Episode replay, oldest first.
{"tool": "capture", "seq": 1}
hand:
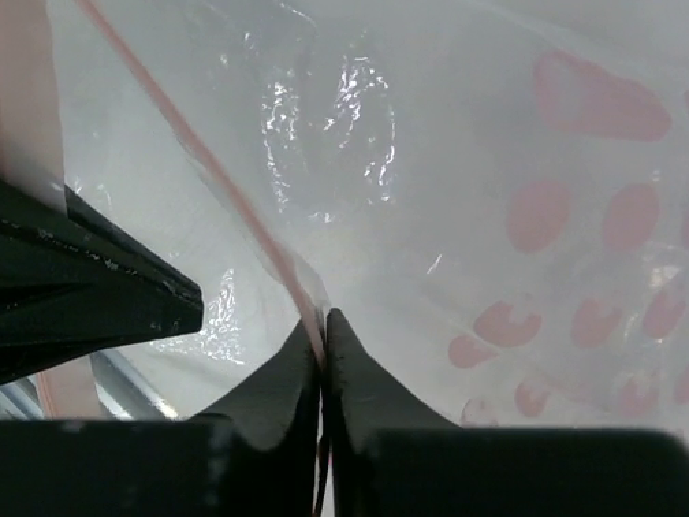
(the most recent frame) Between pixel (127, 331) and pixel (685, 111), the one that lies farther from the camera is pixel (685, 111).
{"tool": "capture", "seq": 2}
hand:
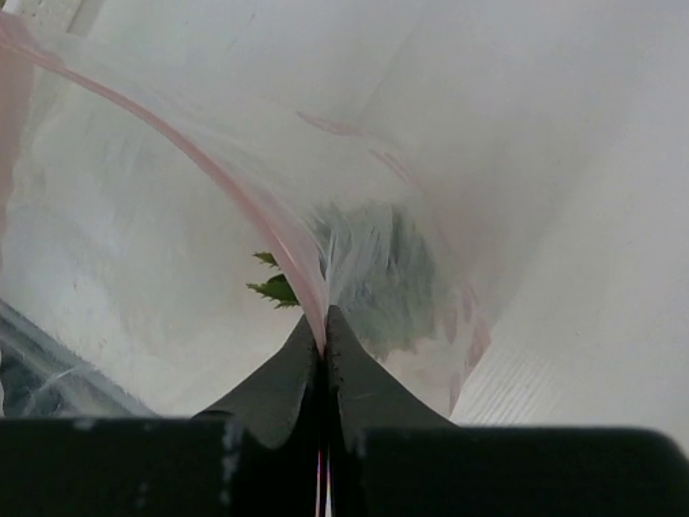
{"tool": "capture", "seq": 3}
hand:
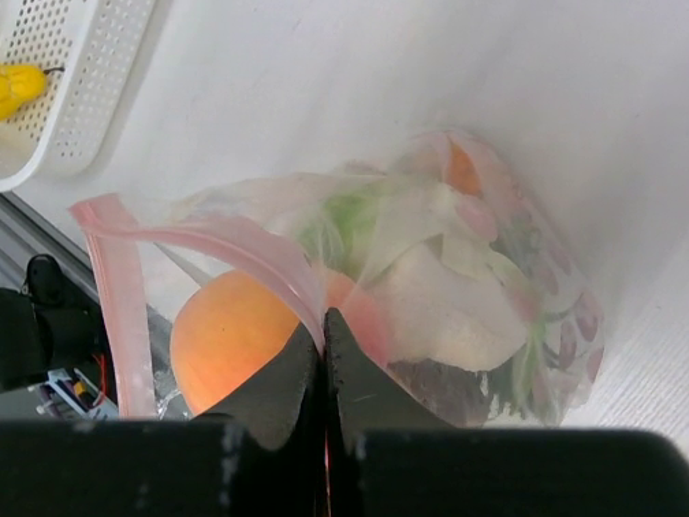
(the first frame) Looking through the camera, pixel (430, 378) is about 34.0 centimetres away.
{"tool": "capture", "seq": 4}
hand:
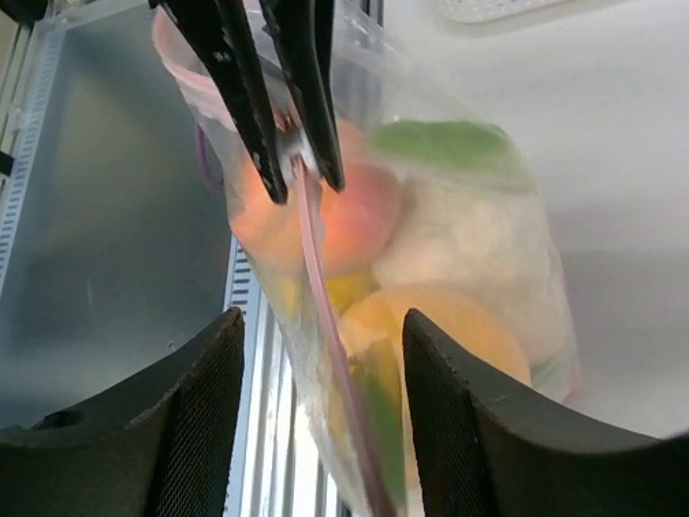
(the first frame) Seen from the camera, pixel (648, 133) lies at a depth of 31.5 centimetres.
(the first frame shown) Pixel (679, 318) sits 32.2 centimetres from the camera.
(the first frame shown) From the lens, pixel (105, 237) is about 13.7 centimetres away.
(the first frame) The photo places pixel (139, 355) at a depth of 36.6 centimetres.
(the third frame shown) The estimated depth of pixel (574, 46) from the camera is 38.9 centimetres.
